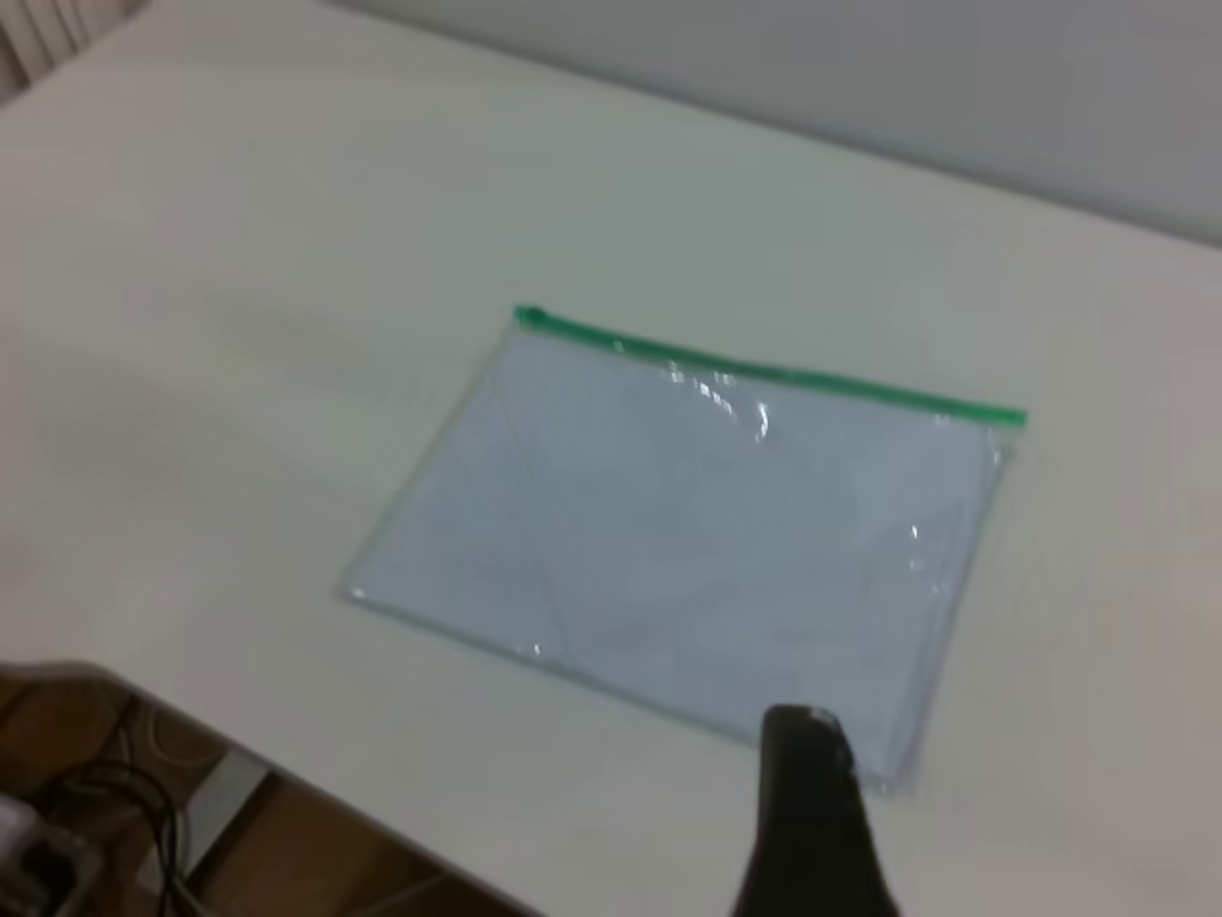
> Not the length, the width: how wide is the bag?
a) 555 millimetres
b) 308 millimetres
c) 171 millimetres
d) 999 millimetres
b)
